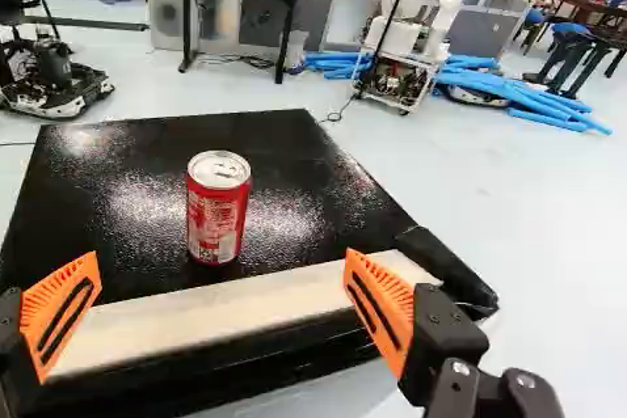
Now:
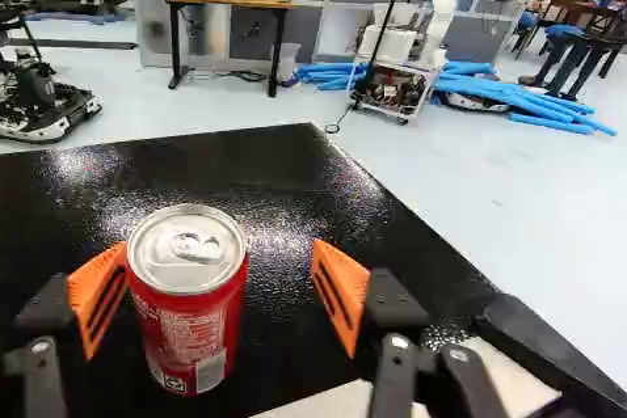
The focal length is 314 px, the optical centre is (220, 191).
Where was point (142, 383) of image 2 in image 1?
[184, 260]
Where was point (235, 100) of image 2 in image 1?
[242, 85]
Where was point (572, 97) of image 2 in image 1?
[572, 95]
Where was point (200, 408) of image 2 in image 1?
[219, 273]
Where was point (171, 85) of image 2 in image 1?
[181, 69]
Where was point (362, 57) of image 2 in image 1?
[368, 47]
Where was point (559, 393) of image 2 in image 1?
[442, 282]
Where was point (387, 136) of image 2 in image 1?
[387, 127]
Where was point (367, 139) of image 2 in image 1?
[368, 129]
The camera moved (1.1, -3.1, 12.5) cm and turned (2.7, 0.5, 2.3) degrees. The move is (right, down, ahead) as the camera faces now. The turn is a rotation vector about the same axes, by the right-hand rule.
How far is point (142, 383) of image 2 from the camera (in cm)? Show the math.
In image 1: (184, 260)
Lens distortion: small
Without the rotation = (184, 260) rotated by (-2.7, -0.5, -2.3) degrees = (184, 277)
Shift in y = 277 - 383 = -106 px
Pixels from centre = 277 - 191 = 86 px
Depth = (focal length * move down - pixels from centre * move ahead) / shift = (314 * (-3.1) - 86 * 12.5) / (-106) = (-973.4 - 1075) / (-106) = -2048.4 / (-106) = 19.3 cm
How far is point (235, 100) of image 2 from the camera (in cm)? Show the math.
In image 1: (242, 85)
Lens distortion: small
Without the rotation = (242, 85) rotated by (-2.7, -0.5, -2.3) degrees = (235, 101)
Shift in y = 101 - 100 = 1 px, too small to triangulate
Depth by eye: about 268.1 cm
